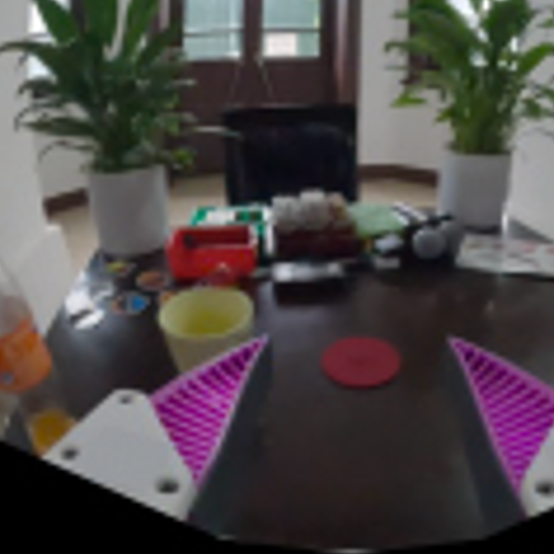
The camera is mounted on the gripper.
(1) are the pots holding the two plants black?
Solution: No, they're white.
(2) What's the depth of the yellow-green cup @ (204, 326) in this frame? Reply in plain English.
Solution: That's 44.8 cm.
(3) i need the depth for the small red disc @ (363, 363)
Reply in plain English.
Solution: Around 45.9 cm.
(4) Tell me the distance between pixel (363, 260) and the yellow-green cup @ (204, 326). Reply in plain English.
Solution: They're about 34.1 cm apart.
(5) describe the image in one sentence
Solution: A gripper with magenta ribbed fingers reaches over a dark table holding assorted items, with potted plants on both sides and a black chair behind it.
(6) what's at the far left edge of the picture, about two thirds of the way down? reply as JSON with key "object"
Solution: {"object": "clear bottle with an orange label"}
